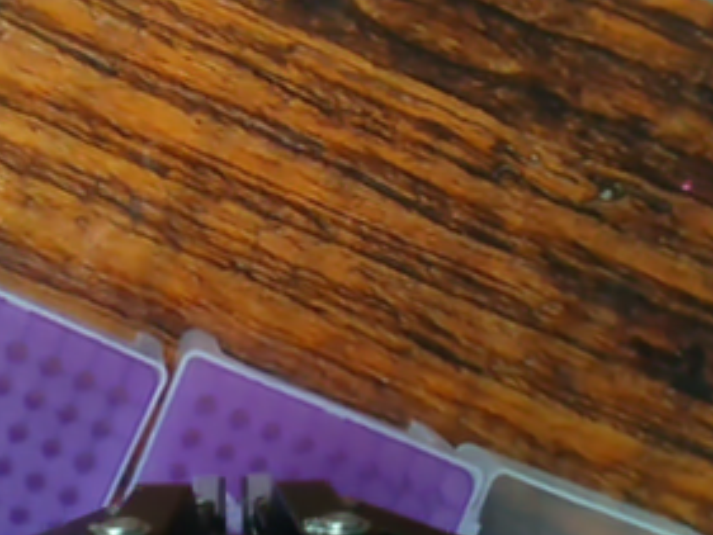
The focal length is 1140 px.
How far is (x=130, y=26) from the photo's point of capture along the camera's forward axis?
316mm

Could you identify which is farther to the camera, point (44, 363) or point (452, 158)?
point (452, 158)

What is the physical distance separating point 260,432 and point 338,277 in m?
0.062

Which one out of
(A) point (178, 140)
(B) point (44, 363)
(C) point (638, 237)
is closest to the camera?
(B) point (44, 363)

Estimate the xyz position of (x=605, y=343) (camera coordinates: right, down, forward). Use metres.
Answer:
(0.072, 0.022, 0.346)

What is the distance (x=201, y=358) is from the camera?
0.283 meters

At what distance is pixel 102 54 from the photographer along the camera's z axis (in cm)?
31.5

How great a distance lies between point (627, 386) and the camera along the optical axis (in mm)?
348

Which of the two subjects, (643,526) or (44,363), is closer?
(44,363)

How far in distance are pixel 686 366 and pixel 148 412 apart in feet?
0.532

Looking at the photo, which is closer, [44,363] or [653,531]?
[44,363]

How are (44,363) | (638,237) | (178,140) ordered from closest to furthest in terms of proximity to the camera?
(44,363) → (178,140) → (638,237)

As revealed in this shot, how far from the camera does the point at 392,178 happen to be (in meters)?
0.332

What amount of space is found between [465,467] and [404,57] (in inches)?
4.58

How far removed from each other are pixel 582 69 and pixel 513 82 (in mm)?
21

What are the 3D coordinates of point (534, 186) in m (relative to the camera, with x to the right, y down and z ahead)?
(0.051, -0.024, 0.338)

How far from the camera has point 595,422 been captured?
13.66 inches

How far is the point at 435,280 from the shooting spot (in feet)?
1.103

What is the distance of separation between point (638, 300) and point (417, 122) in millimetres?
83

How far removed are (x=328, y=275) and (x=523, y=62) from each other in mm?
84

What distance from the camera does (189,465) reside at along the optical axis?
284mm

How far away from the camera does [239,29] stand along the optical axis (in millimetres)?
321

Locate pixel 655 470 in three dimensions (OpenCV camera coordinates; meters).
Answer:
(0.087, 0.059, 0.351)
